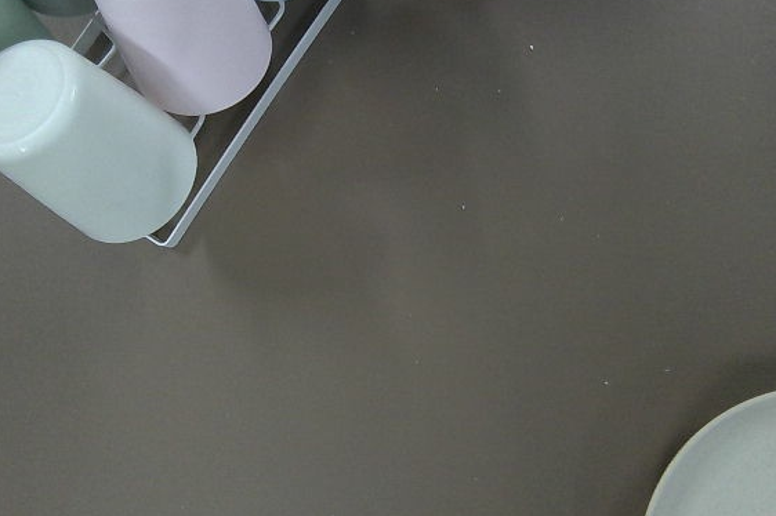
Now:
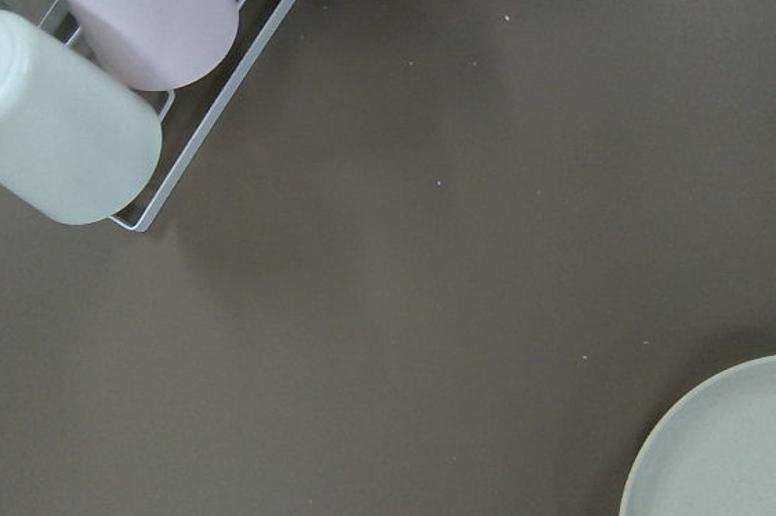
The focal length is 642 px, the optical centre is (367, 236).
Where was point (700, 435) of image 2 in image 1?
[721, 462]
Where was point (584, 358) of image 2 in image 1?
[606, 383]
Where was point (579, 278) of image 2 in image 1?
[601, 303]
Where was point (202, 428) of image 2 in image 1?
[225, 446]
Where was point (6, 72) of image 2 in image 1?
[54, 100]
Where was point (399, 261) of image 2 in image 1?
[423, 284]
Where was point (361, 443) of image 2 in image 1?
[383, 464]
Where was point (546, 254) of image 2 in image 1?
[568, 279]
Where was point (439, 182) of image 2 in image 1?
[463, 207]
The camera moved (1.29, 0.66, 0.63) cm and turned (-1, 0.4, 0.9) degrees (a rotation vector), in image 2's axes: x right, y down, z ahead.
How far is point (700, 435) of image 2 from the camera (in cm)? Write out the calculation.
Same point in image 1: (721, 462)
Lens distortion: small
Without the rotation = (721, 462) rotated by (1, -0.4, -0.9) degrees = (717, 443)
Parallax in x = 717 - 700 = 17 px
Pixels from centre = 717 - 367 = 350 px
Depth = (focal length · move right - pixels from centre · move ahead) / parallax = (642 · 1.29 - 350 · 0.63) / 17 = (828.18 - 220.5) / 17 = 607.68 / 17 = 35.7 cm
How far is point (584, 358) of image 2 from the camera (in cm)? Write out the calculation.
Same point in image 1: (606, 383)
Lens distortion: small
Without the rotation = (606, 383) rotated by (1, -0.4, -0.9) degrees = (602, 367)
Parallax in x = 602 - 584 = 18 px
Pixels from centre = 602 - 367 = 235 px
Depth = (focal length · move right - pixels from centre · move ahead) / parallax = (642 · 1.29 - 235 · 0.63) / 18 = (828.18 - 148.05) / 18 = 680.13 / 18 = 37.8 cm
